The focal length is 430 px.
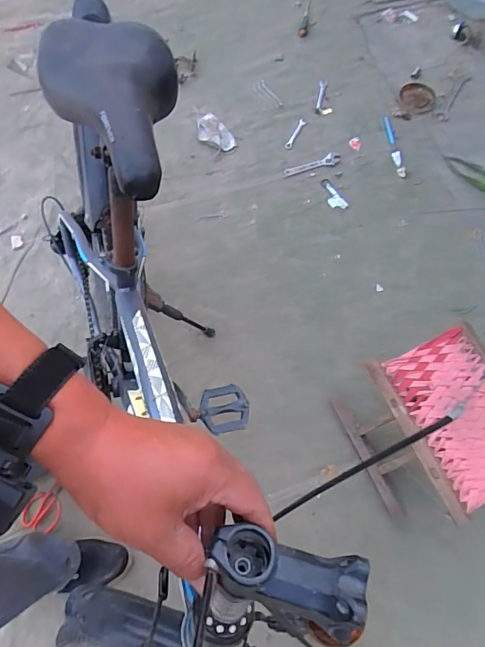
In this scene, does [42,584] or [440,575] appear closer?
[42,584]

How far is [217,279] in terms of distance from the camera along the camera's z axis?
1.19m

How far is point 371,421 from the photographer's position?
1012 millimetres

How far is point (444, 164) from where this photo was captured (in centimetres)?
126.5

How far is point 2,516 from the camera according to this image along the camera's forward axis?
0.793 ft

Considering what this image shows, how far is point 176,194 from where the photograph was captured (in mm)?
1276

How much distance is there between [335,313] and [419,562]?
605mm

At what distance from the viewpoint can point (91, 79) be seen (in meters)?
0.45

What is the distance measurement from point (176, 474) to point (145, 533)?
0.121ft

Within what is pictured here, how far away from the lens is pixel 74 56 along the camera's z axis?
0.45m

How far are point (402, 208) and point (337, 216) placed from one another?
0.19 m

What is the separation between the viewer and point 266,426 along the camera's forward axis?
1.07 metres

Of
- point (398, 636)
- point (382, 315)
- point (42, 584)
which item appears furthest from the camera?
point (382, 315)

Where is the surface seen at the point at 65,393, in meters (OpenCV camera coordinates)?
(-0.099, 0.039, 0.242)

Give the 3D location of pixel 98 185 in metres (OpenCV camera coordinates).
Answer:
(-0.213, -0.204, 0.635)

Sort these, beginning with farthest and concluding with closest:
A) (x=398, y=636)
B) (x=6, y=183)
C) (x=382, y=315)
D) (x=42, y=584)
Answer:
(x=6, y=183) → (x=382, y=315) → (x=398, y=636) → (x=42, y=584)

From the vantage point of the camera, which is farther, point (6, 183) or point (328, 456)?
point (6, 183)

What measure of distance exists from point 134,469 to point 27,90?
157.4 cm

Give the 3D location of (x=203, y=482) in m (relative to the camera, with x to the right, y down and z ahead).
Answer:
(-0.023, 0.095, 0.256)

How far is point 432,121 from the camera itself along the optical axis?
1.31 m

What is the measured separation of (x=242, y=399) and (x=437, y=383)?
377 mm

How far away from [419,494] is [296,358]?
1.390 feet

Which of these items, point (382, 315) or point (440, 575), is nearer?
point (440, 575)
